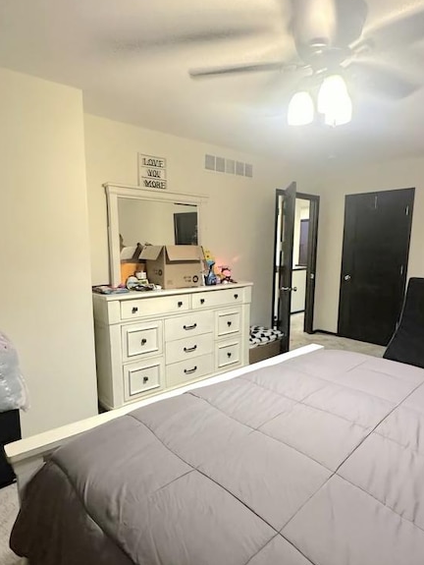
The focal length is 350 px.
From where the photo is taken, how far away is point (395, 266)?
429 centimetres

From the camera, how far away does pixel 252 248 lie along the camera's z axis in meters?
4.10

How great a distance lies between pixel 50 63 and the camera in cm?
189

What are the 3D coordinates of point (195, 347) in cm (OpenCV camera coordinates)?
(-15, 58, 302)

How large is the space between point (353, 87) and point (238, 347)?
88.2 inches

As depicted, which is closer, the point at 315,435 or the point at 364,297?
the point at 315,435

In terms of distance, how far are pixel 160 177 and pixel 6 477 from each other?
2511mm

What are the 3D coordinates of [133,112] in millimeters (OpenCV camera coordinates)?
(-591, -1260, 2607)

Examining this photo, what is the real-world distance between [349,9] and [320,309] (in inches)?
159

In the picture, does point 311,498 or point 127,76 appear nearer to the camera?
point 311,498

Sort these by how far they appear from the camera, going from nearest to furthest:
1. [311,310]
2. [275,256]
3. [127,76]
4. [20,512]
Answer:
[20,512] < [127,76] < [275,256] < [311,310]

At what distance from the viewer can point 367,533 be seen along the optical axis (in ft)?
2.51

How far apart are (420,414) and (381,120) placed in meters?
2.41

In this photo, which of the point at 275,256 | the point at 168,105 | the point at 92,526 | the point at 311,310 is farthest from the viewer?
the point at 311,310

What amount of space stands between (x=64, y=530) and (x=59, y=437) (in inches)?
14.2

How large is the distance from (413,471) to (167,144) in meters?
2.98

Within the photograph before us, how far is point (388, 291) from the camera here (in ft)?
14.4

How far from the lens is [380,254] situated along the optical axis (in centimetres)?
441

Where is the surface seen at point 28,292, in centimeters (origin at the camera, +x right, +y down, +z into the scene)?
(-115, 7, 211)

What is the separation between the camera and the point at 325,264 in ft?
16.2

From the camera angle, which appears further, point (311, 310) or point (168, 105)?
point (311, 310)

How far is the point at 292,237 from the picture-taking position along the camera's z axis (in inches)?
144

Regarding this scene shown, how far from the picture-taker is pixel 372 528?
0.78m
